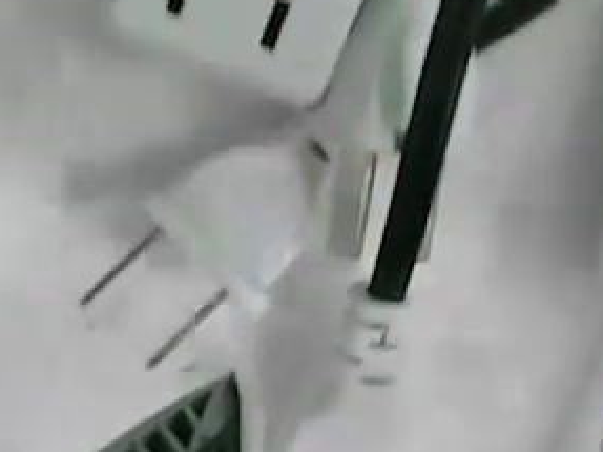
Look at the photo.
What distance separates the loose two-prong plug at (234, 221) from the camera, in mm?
136 mm
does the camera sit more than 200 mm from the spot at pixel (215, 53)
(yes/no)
no
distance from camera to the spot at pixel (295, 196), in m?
0.135 m
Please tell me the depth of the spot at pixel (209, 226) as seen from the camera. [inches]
5.4 in
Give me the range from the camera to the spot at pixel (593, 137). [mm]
144 mm
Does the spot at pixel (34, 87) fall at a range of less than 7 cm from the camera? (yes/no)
no
